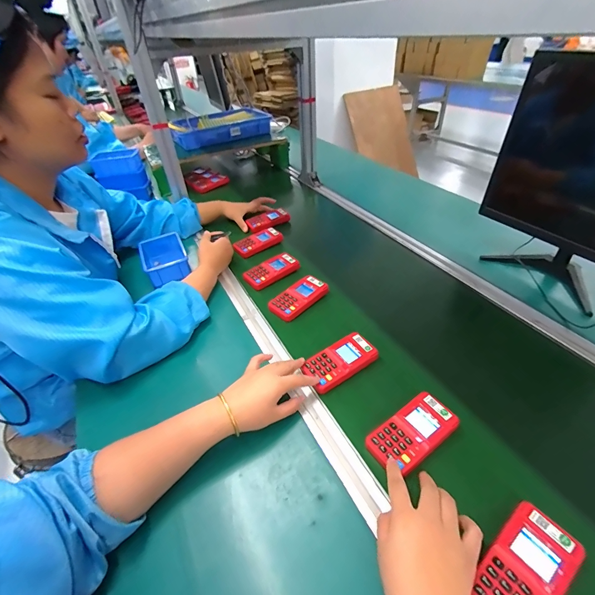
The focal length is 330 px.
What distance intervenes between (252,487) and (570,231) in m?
1.133

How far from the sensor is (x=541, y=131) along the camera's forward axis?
1113 mm

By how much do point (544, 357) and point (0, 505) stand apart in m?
0.859

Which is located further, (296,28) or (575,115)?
(575,115)

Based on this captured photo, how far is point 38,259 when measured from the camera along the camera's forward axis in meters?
0.466

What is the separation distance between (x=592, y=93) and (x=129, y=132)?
5.969ft

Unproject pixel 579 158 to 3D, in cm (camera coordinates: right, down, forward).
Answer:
(95.1, -46.9, 111.9)

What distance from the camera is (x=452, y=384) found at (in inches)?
30.94

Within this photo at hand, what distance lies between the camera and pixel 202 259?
0.706 m

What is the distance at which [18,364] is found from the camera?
0.580 m

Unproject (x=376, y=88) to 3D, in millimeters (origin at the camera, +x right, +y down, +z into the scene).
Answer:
(543, -1431, 2270)

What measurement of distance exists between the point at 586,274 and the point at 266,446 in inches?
28.86

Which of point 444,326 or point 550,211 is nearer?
point 444,326

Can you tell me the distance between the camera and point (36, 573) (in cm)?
26.8

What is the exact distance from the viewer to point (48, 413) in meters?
0.648

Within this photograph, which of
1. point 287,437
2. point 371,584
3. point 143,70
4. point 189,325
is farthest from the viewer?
point 143,70

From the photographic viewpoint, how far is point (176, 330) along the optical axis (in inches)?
22.47

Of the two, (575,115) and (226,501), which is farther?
(575,115)

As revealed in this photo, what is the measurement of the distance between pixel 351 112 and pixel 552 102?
138.5 centimetres

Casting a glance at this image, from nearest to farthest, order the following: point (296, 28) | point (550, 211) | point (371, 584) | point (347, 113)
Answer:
point (371, 584), point (296, 28), point (550, 211), point (347, 113)

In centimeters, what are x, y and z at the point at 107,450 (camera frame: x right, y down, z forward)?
(-23.0, 18.5, 40.0)

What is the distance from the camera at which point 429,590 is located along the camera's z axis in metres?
0.293

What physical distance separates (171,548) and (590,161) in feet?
5.026
